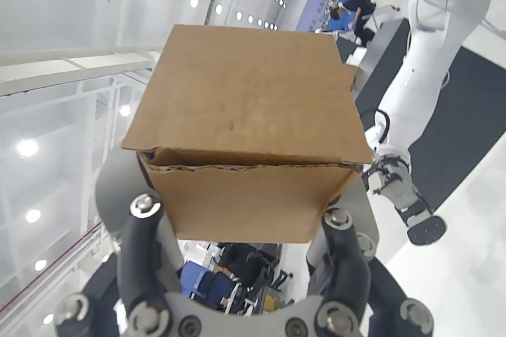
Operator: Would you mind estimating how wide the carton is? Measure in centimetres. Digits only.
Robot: 8.0
